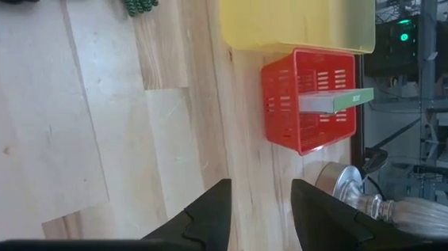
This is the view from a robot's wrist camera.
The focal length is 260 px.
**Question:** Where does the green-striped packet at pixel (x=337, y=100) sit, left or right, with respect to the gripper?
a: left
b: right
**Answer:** b

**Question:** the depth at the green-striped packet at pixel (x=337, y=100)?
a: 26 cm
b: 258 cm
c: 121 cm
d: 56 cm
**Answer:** a

